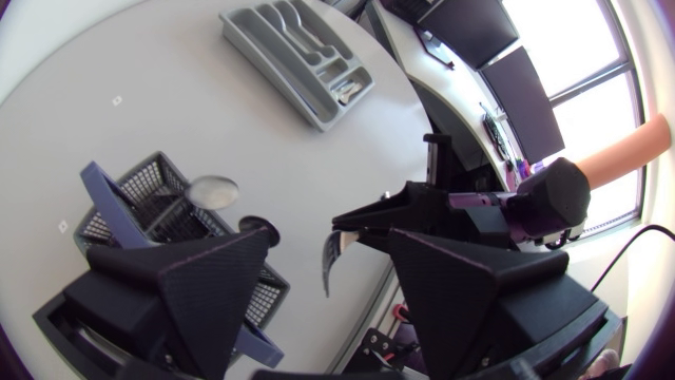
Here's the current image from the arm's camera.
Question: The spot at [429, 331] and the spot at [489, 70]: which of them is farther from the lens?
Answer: the spot at [489, 70]

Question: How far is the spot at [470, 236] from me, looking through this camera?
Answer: about 14.7 centimetres

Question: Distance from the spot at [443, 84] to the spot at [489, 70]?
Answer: about 61.3 centimetres

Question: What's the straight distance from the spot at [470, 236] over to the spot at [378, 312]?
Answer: about 33.2 centimetres

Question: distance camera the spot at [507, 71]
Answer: about 116.9 centimetres

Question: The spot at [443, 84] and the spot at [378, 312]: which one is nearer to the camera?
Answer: the spot at [378, 312]

